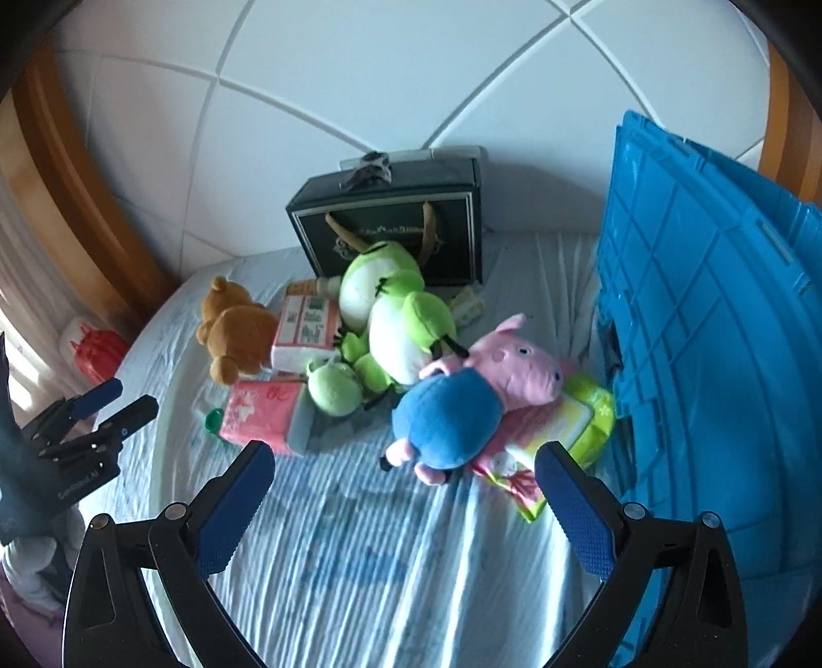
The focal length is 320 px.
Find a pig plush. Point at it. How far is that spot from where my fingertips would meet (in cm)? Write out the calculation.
Where the fingertips would meet: pixel (407, 436), depth ≈ 12.9 cm
Pig plush: pixel (446, 418), depth ≈ 27.9 cm
Ahead = object depth - fingertip depth = 27.9 - 12.9 = 15.0 cm
Right of the fingertips ≈ 3.7 cm
Down from the fingertips ≈ 2.6 cm
Straight-line distance = sqrt(ahead^2 + right^2 + down^2) = sqrt(15.0^2 + 3.7^2 + 2.6^2) = 15.7 cm
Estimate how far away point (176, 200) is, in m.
0.544
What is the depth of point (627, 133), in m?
0.186
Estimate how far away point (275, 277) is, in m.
0.597
